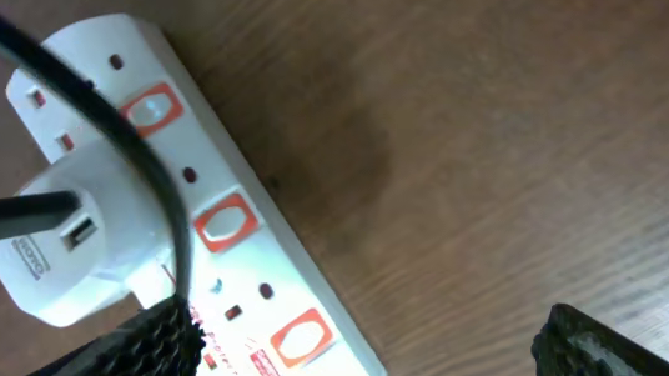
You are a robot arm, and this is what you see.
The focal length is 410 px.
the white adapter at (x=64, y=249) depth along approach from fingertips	3.9cm
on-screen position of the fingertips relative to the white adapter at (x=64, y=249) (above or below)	Below
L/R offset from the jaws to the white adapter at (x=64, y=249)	Left: 10.3cm
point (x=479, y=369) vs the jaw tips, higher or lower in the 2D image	Lower
